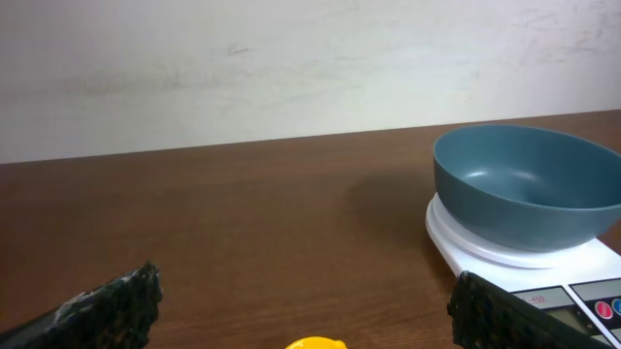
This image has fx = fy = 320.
Looking at pixel (204,137) and pixel (49,278), the camera sits closer to pixel (49,278).
In this photo, of pixel (378,170) and pixel (516,293), the more distant one is pixel (378,170).
From where the picture was taken, pixel (465,73) is about 604 mm away.
